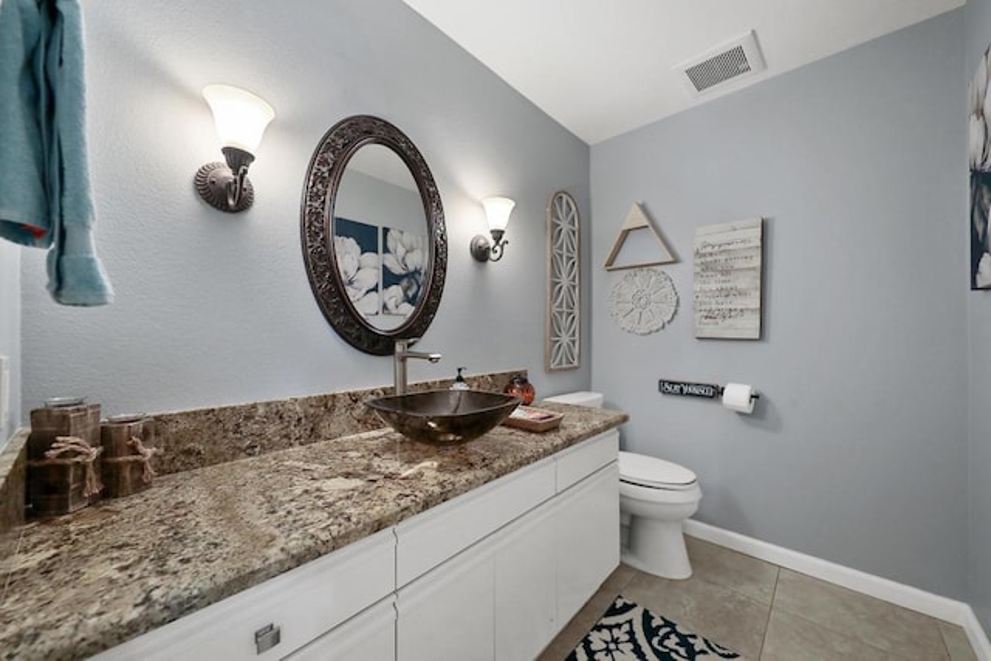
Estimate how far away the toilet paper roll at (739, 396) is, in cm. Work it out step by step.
Endpoints: (721, 398), (756, 398)
Real size ≈ 18.7 cm
Size in the image = 756 - 721 = 35 px
Focal length ≈ 370 px
Depth = focal length · real size / size in the image = 370 · 18.7 / 35 = 197.7 cm
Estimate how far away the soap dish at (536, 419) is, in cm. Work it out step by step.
Endpoints: (506, 418), (559, 426)
Real size ≈ 20.5 cm
Size in the image = √((559 - 506)² + (426 - 418)²) = 54 px
Depth = focal length · real size / size in the image = 370 · 20.5 / 54 = 140.5 cm
